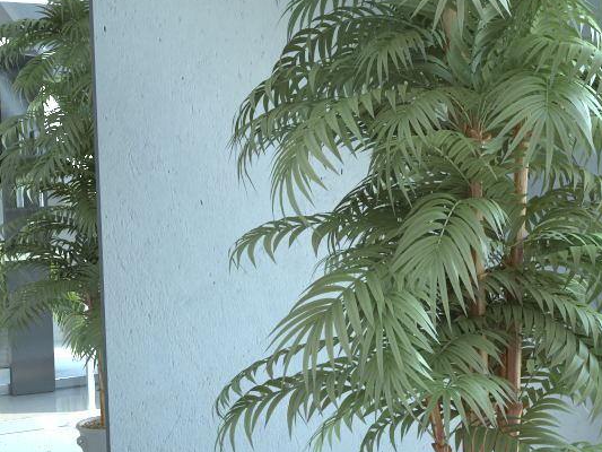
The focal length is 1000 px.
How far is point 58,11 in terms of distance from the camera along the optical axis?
2547 mm

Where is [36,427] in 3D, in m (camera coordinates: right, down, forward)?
(-0.68, 0.52, 2.53)

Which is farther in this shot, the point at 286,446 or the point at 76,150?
the point at 286,446

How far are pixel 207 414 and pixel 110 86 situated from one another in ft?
3.05

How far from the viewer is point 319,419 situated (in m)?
2.93

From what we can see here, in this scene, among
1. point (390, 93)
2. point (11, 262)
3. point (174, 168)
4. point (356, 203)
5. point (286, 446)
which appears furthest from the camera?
point (286, 446)

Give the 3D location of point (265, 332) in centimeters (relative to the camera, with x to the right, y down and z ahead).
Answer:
(-10, 30, 284)

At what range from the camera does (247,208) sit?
9.21ft

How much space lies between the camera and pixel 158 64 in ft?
8.75

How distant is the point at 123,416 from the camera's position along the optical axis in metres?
2.63

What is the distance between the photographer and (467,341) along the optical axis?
65.7 inches

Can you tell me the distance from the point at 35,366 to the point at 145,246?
1.39 feet

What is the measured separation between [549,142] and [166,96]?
1456 millimetres

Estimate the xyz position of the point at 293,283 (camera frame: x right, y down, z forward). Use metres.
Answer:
(-0.02, 0.16, 2.88)

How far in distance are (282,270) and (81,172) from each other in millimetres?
648

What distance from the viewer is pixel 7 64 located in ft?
8.15

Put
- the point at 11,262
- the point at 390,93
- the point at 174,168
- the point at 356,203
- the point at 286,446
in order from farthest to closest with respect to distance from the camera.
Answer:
the point at 286,446, the point at 174,168, the point at 11,262, the point at 356,203, the point at 390,93

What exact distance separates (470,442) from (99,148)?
132 cm

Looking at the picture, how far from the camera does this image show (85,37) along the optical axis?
102 inches

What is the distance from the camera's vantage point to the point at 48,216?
2539 millimetres

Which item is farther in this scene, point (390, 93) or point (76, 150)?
point (76, 150)

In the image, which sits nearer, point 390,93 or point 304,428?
point 390,93

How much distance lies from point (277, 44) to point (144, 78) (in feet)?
1.38
